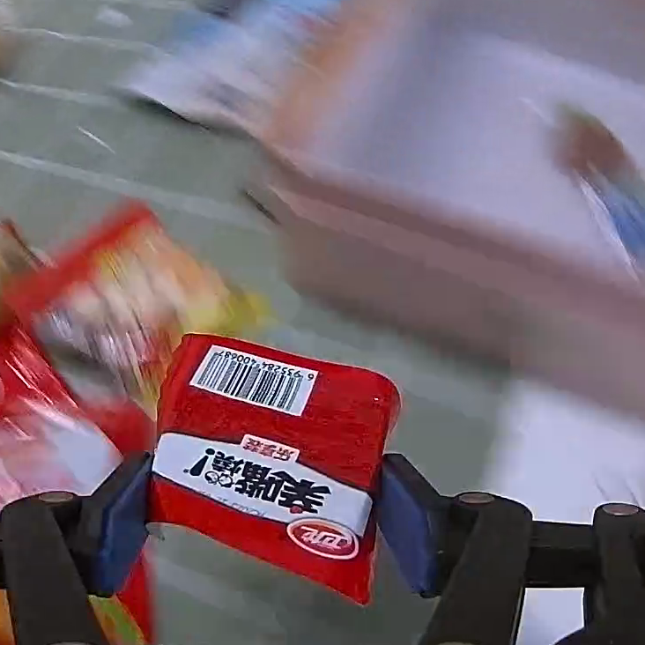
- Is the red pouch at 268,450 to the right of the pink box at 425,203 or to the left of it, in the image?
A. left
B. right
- A. left
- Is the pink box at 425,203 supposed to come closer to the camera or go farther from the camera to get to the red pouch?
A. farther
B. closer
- B. closer
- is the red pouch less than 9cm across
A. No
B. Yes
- B. Yes
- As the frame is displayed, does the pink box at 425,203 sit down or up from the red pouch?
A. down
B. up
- B. up
